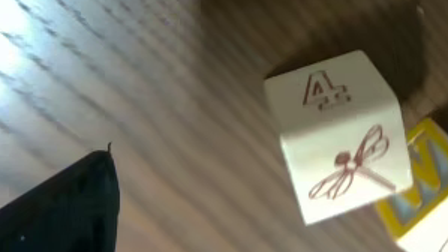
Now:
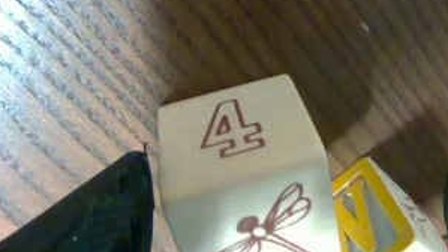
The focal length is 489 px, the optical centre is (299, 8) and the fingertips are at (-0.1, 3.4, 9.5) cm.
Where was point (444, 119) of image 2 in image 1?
out of view
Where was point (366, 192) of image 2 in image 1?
[429, 145]
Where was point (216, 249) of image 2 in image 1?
[319, 179]
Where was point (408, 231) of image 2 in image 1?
out of view
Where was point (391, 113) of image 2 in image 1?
[445, 81]
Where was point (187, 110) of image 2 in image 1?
[286, 80]
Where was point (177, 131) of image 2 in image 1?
[281, 94]
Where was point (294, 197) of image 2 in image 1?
[376, 136]
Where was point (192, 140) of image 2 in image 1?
[295, 99]
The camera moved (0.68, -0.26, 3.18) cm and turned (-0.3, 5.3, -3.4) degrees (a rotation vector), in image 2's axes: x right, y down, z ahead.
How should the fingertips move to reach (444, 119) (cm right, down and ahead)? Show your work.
Same point in image 1: out of view, so can't triangulate
Depth by eye ~ 13.4 cm
Right of the camera = (x - centre x) * depth / focal length = (444 - 299) * 13.4 / 489 = 4.0 cm
Down from the camera = (y - centre y) * depth / focal length = (119 - 8) * 13.4 / 489 = 3.0 cm
Offset = (right, down, depth) - fingertips = (4.0, 3.0, 13.4) - (-0.1, 3.4, 9.5) = (4.1, -0.4, 3.9) cm
Between the fingers? no
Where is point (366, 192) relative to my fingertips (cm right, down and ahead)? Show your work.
Same point in image 1: (429, 145)
Lens distortion: small
With the camera's turn undone = (429, 145) rotated by (0.3, -5.3, 3.4) degrees = (373, 146)
Disparity in y = 146 - 192 = -46 px
Pixels from centre = 146 - 8 = 138 px
Depth = (focal length * move down - pixels from centre * move ahead) / disparity = (489 * (-0.26) - 138 * 3.18) / (-46) = (-127.14 - 438.84) / (-46) = -565.98 / (-46) = 12.3 cm
Right of the camera = (x - centre x) * depth / focal length = (366 - 299) * 12.3 / 489 = 1.7 cm
Down from the camera = (y - centre y) * depth / focal length = (192 - 8) * 12.3 / 489 = 4.6 cm
Offset = (right, down, depth) - fingertips = (1.7, 4.6, 12.3) - (-0.1, 3.4, 9.5) = (1.8, 1.2, 2.8) cm
Between the fingers? no
